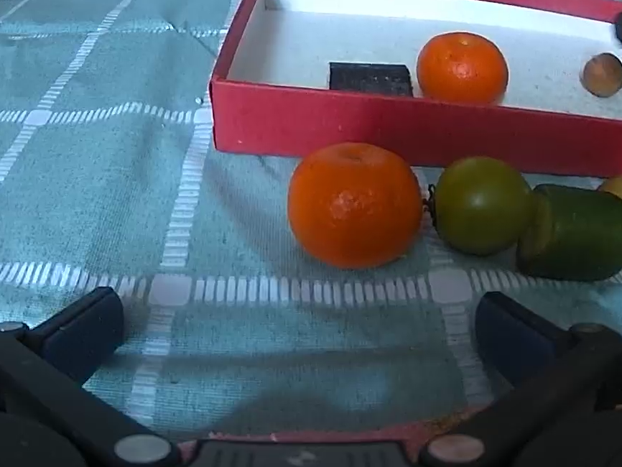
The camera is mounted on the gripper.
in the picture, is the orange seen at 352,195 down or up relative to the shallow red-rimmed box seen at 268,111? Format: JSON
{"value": "down"}

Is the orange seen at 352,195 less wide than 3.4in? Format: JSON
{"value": true}

